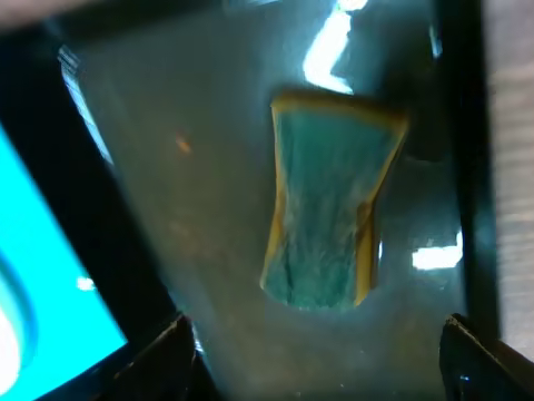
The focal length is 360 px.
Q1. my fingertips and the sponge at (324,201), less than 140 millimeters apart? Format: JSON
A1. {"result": true}

